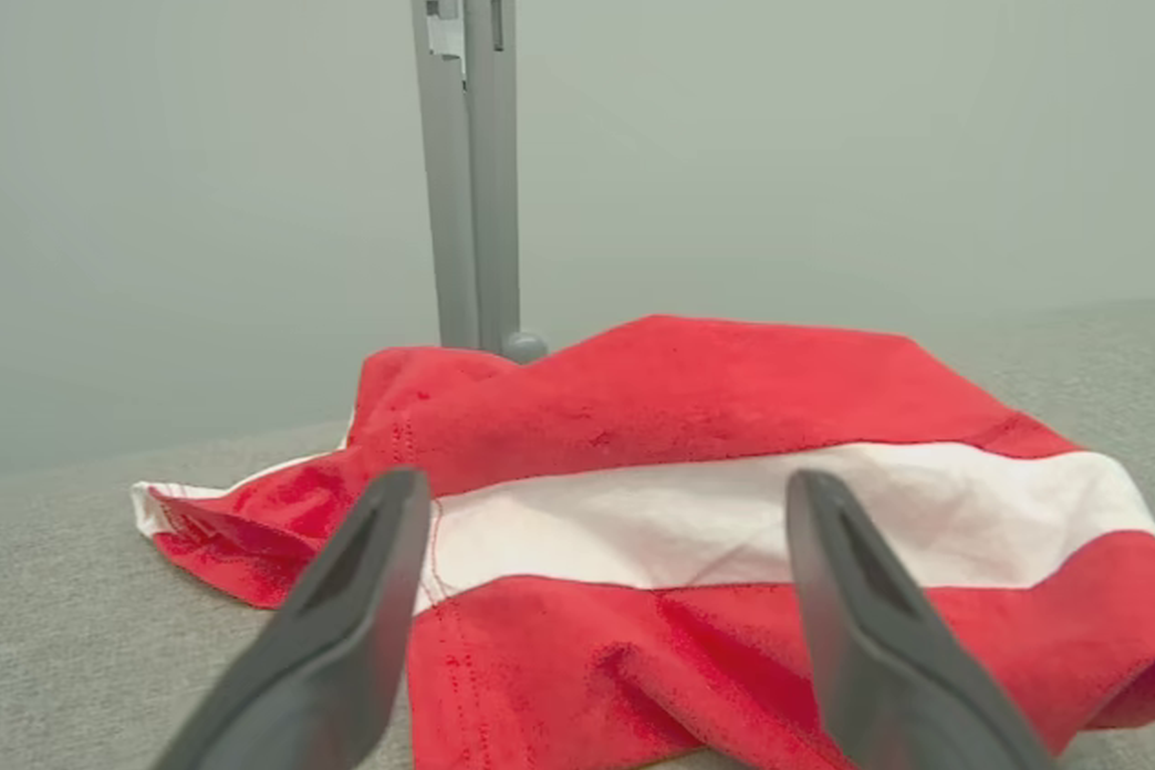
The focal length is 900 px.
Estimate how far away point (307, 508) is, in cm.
27.3
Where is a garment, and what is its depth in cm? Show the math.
Pixel: (608, 648)
Endpoints: (697, 746), (705, 319)
Span in the image = √((705 − 697)² + (746 − 319)²) = 427 px
Actual span ≈ 11.4 cm
Depth = focal length × actual span / span in the image = 900 × 11.4 / 427 = 24.0 cm
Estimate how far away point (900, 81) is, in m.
0.68
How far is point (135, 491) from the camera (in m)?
0.30
